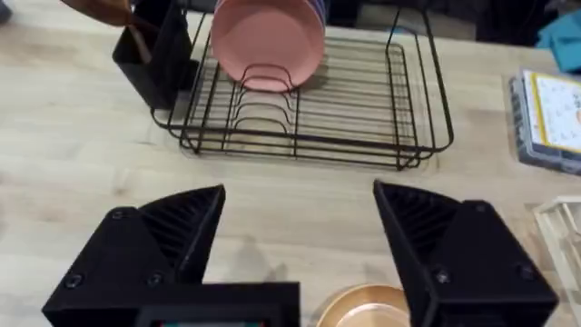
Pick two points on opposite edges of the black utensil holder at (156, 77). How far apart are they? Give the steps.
Physical size ~ 12.0 cm
Opposite edges: (122, 35), (194, 68)
Apparent size = sqrt((194 - 122)**2 + (68 - 35)**2) = 79 px
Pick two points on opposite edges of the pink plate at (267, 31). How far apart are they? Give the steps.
Physical size ~ 17.5 cm
Opposite edges: (212, 45), (323, 45)
Apparent size = 323 - 212 = 111 px
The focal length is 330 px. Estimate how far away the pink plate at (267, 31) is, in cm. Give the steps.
Distance from the camera = focal length * physical size / apparent size = 330 * 17.5 / 111 = 52.0 cm
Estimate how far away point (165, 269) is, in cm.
12.3
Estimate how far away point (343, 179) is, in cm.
50.8
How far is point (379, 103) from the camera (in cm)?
58.4
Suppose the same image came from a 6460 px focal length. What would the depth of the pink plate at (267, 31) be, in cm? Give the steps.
Distance from the camera = focal length * physical size / apparent size = 6460 * 17.5 / 111 = 1018.5 cm
